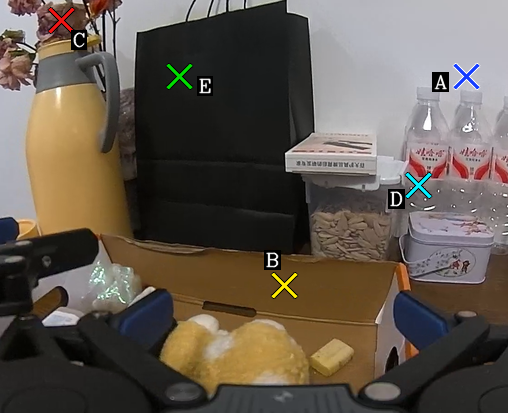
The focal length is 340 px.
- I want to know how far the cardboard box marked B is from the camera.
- 31.3 cm
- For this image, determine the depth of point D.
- 41.5 cm
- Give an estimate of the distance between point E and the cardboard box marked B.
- 31.9 cm
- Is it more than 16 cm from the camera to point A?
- yes
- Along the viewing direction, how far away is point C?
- 38.3 cm
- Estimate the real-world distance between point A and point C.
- 59.3 cm
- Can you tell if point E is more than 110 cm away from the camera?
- no
